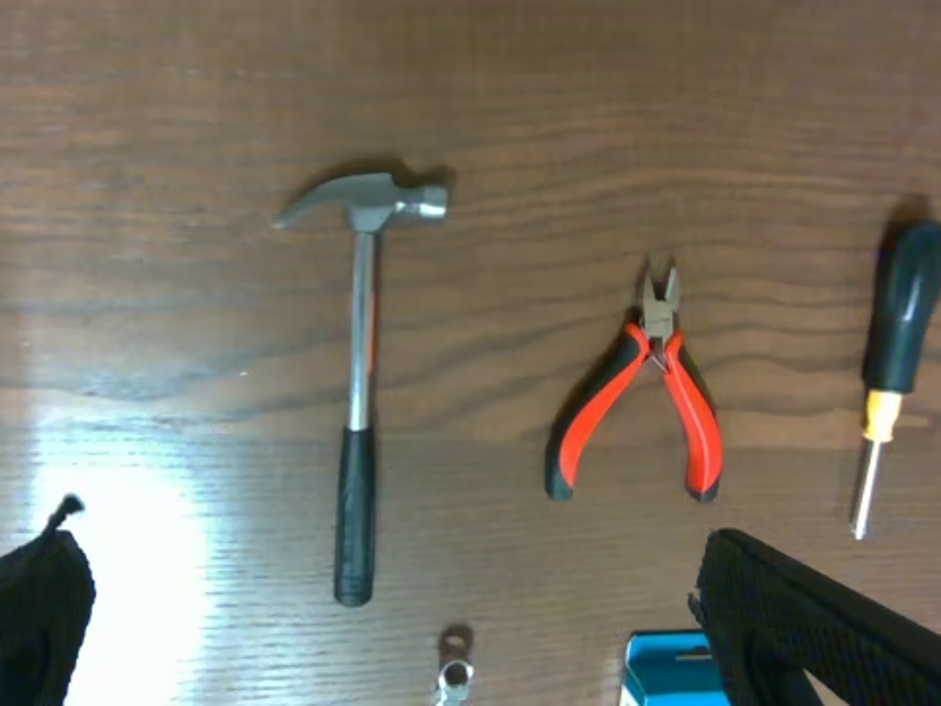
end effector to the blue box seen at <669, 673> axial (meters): 0.140
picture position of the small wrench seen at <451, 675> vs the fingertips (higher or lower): lower
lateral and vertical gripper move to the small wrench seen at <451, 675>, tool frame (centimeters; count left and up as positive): (-2.9, -19.4)
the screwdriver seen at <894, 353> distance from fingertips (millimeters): 291
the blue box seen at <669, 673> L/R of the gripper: right
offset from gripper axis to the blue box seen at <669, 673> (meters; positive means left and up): (-0.134, -0.196)
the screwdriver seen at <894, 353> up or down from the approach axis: down
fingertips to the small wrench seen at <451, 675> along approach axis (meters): 0.137
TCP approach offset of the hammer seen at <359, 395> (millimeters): 162
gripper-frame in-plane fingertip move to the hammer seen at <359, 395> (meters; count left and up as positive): (0.013, -0.056)
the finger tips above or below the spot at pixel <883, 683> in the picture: above
